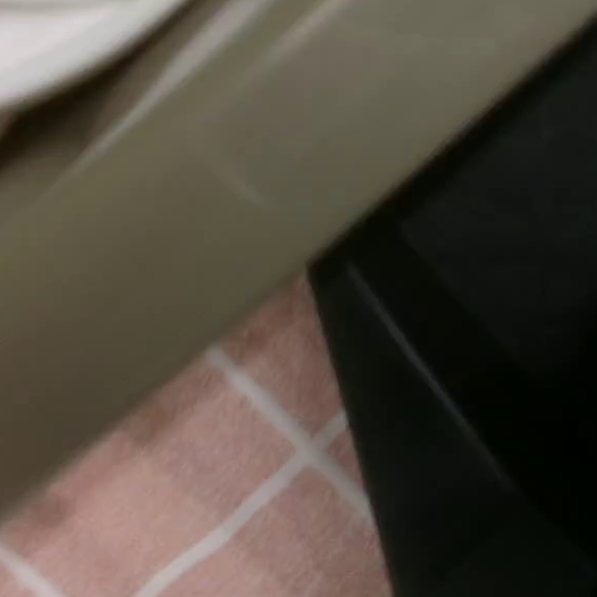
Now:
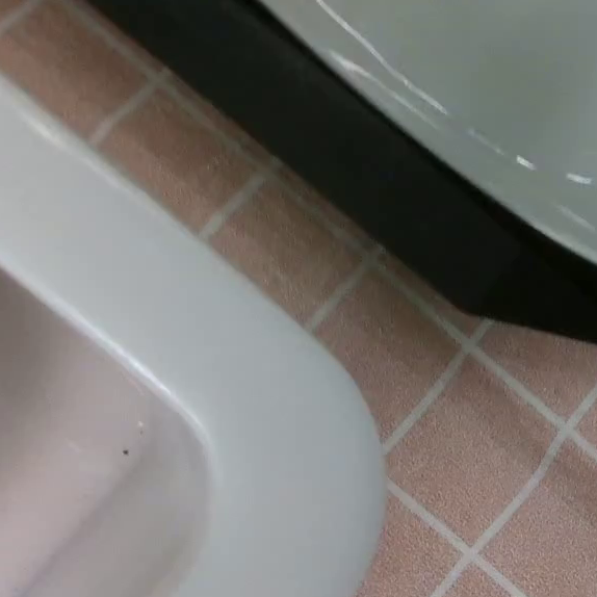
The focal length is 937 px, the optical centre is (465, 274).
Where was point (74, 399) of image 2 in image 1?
out of view
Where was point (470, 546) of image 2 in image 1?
out of view
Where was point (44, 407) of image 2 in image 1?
out of view
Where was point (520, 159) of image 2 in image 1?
out of view
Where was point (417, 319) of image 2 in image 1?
out of view
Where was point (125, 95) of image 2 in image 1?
out of view
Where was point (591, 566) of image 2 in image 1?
out of view
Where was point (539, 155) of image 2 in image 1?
out of view
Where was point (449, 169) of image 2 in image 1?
out of view
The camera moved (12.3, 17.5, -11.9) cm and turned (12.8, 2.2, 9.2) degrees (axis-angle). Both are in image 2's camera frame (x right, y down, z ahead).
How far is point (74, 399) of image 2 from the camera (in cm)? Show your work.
Same point in image 1: out of view, so can't triangulate
Depth by eye ≈ 25.1 cm
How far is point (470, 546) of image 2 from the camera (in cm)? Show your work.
Same point in image 1: out of view, so can't triangulate
Depth by eye ≈ 27.0 cm
